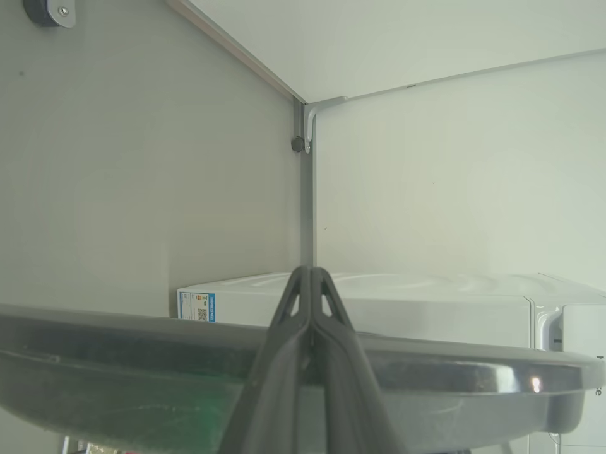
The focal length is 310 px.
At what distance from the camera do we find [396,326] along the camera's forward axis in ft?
1.567

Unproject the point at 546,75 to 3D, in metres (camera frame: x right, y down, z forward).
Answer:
(0.660, -0.410, 0.817)

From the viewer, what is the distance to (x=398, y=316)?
18.80 inches

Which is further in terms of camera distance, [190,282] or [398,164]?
[398,164]

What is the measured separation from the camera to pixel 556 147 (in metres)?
0.802

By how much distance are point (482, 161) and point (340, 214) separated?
44.8cm

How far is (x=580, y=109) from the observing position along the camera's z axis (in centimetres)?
78.3

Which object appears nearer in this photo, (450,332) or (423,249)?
(450,332)

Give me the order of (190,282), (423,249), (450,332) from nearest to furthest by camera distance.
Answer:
(450,332)
(190,282)
(423,249)

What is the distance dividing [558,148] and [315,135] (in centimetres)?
71.5

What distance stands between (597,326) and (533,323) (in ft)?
0.244

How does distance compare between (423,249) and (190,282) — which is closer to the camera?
(190,282)

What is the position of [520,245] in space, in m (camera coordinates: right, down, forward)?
(0.595, 0.051, 0.823)

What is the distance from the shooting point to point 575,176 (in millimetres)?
780

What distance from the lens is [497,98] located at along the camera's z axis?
34.24 inches

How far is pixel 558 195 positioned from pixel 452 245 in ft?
0.967

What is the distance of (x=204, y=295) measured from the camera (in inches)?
23.09

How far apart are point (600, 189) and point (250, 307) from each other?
0.909 meters

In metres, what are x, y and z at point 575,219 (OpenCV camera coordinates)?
(0.708, -0.021, 0.773)

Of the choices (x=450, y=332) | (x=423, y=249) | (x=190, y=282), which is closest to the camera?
(x=450, y=332)

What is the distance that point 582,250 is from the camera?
0.761 metres

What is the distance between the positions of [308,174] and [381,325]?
72.2 cm

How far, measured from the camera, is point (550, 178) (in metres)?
0.804
